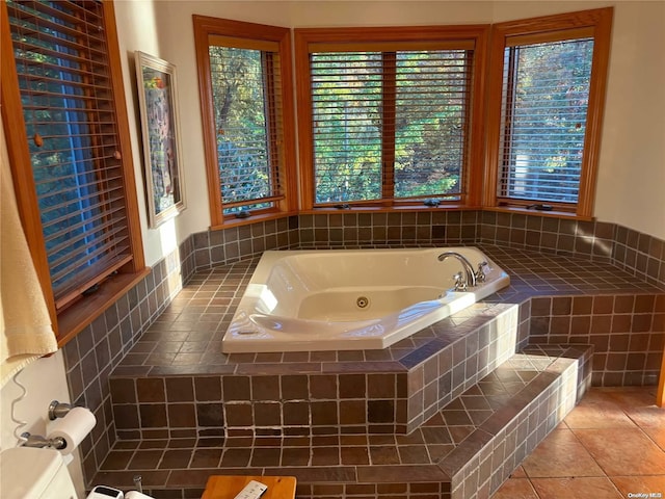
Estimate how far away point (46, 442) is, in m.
1.461
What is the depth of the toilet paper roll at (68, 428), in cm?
150.4
